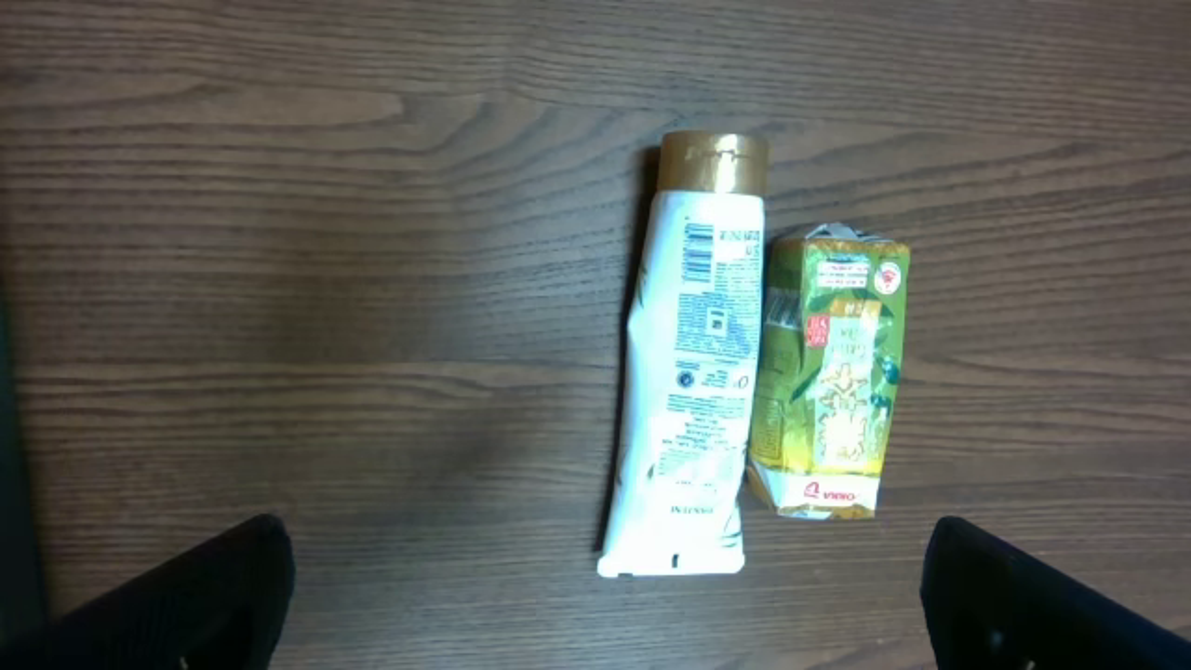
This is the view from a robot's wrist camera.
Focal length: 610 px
The depth of the tube is 0.286 metres.
In the real scene, the packet @ <829, 375> and the tube @ <672, 536> are separated by 0.105 metres, point to point.
The width across the tube works out to 0.058 metres.
From the lens, the packet @ <829, 375> is about 0.259 metres away.
From one end to the other, the tube is roughly 0.204 metres.
